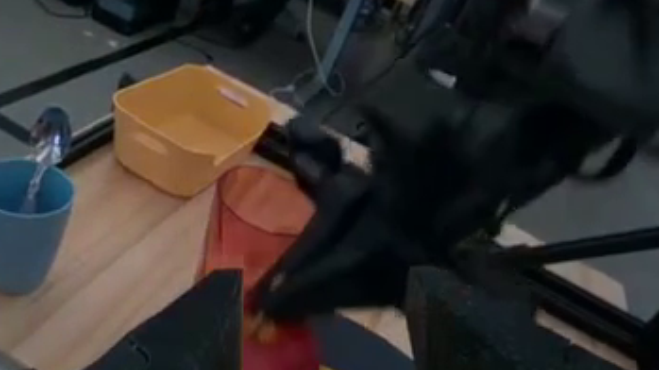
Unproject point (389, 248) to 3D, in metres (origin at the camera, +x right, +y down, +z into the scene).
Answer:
(0.029, 0.032, 0.308)

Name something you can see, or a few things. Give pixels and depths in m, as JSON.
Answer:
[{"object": "silver spoon", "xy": [50, 138], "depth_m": 0.501}]

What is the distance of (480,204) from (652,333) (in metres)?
0.642

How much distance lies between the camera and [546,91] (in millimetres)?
293

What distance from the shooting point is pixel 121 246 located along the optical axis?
62.1 cm

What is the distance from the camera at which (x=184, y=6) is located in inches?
144.11

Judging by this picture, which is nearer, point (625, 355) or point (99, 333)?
point (99, 333)

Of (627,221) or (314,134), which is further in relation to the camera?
(627,221)

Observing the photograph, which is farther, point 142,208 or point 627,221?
point 627,221

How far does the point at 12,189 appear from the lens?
0.506m

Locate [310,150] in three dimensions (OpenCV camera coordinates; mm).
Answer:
(-12, -21, 373)

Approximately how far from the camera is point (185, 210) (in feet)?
2.337

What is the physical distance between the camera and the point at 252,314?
31.0cm

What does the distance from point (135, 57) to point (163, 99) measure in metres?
2.326

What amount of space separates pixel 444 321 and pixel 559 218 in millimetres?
3406

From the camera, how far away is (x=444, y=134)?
28.9 centimetres

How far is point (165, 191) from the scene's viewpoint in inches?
28.51

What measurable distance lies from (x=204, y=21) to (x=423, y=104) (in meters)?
3.550
